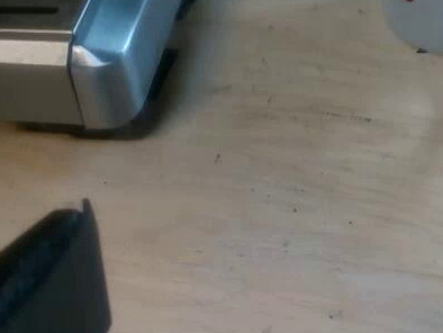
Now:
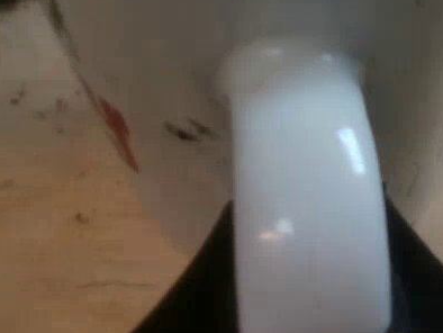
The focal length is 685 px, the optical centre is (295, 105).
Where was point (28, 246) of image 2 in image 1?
[340, 18]
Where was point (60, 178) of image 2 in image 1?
out of view
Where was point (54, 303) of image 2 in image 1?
[351, 37]
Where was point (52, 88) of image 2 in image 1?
out of view
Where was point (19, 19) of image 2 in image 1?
out of view
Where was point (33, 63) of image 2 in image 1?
out of view
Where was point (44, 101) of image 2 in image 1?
out of view
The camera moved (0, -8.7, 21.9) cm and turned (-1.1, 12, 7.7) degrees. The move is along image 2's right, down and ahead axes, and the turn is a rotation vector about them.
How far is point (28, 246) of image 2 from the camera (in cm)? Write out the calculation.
In image 1: (340, 18)
Lens distortion: small
With the camera's turn undone = (340, 18) rotated by (1.1, -12, -7.7) degrees = (183, 8)
Shift in y = 8 − 246 = -238 px
Pixels from centre = 8 − 105 = -97 px
Depth = (focal length × move down − pixels from centre × move ahead) / shift = (685 × (-8.7) − (-97) × 21.9) / (-238) = (-5959.5 − (-2124.3)) / (-238) = -3835.2 / (-238) = 16.1 cm
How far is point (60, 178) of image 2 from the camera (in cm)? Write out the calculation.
In image 1: out of view, so can't triangulate
Estimated depth ≈ 17.3 cm
